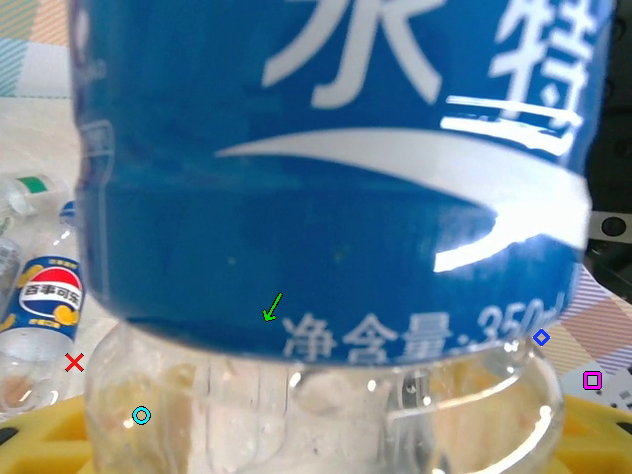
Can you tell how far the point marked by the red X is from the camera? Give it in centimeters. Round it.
Its depth is about 37 centimeters.
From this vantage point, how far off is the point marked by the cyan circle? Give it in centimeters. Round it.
I'd say 7 centimeters.
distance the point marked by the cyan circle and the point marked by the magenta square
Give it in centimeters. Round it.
Approximately 86 centimeters.
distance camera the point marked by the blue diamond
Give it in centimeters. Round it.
Its depth is about 69 centimeters.
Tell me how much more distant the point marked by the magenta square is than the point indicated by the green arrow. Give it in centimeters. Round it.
The gap is 64 centimeters.
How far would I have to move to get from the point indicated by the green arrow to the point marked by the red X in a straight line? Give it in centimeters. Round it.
roughly 39 centimeters
